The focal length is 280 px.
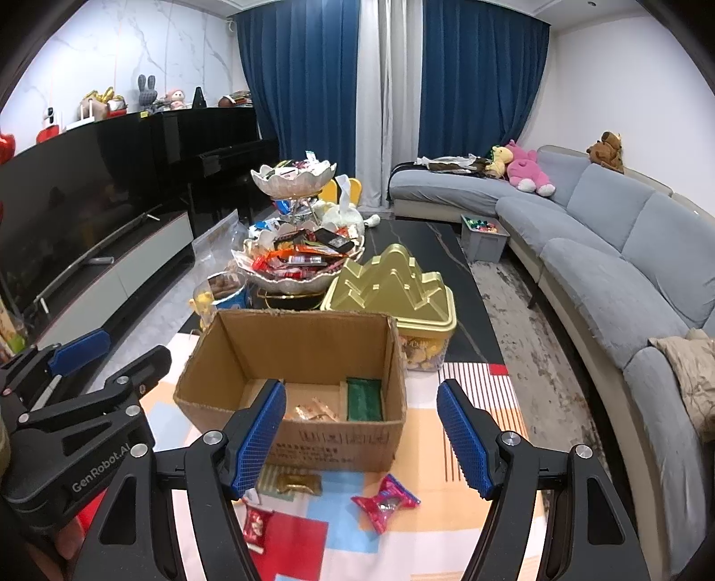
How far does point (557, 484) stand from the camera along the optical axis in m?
0.062

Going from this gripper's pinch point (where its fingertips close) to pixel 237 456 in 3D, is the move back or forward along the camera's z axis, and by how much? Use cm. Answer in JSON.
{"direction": "back", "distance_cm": 5.8}

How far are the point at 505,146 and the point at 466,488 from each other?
2667 mm

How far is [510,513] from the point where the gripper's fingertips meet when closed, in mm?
90

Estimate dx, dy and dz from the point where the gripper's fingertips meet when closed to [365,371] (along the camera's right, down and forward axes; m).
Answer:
(0.004, 0.055, 0.263)

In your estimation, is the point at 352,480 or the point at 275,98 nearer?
the point at 352,480

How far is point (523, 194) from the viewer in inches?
63.22

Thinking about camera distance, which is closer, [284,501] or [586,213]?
[284,501]

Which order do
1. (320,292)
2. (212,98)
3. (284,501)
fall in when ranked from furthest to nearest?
(212,98) > (320,292) > (284,501)

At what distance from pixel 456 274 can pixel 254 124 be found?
104.08 inches

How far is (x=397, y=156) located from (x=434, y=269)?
202.8cm

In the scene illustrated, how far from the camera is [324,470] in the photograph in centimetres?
31.1

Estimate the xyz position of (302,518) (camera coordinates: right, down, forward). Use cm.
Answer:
(-7.2, 25.4, 25.6)

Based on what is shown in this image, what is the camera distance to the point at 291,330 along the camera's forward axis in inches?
13.65

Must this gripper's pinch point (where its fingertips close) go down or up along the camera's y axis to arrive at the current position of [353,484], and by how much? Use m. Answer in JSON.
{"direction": "down", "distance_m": 0.187}

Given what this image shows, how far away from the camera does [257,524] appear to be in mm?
229

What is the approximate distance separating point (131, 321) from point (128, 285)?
0.709 ft

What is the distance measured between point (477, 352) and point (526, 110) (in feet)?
8.859

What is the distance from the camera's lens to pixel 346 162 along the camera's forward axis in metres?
2.275

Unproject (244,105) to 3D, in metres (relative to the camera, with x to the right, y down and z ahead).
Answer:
(-1.123, -1.932, 1.934)

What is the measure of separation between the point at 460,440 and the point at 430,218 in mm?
1879

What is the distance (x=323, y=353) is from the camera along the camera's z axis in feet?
1.219

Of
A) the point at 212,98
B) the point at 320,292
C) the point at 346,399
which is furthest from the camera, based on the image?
the point at 212,98

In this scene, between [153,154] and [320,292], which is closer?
[320,292]

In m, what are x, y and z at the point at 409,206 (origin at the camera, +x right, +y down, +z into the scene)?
(0.325, -0.692, 1.783)

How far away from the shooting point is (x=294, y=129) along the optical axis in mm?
2114

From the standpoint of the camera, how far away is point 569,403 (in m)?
0.769
